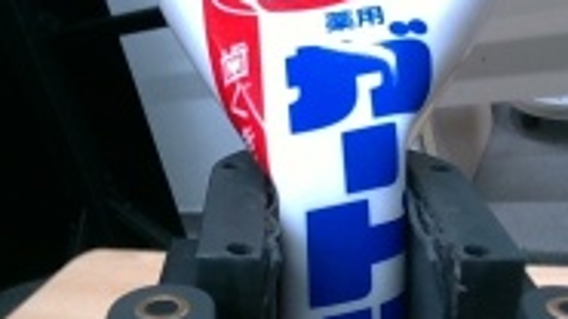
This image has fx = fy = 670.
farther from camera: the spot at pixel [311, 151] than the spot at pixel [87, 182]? No.
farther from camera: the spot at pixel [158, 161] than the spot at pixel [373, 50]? Yes.
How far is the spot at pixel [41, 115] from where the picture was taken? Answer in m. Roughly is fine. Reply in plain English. From the lens, the spot at pixel [41, 115] is about 1.4 meters away.
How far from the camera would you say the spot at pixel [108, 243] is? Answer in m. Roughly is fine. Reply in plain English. The camera sees the spot at pixel [108, 243] at a depth of 1.6 meters.
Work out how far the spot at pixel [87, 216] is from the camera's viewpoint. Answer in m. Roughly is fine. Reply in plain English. Measured from the camera, the spot at pixel [87, 216] is 1.5 meters away.
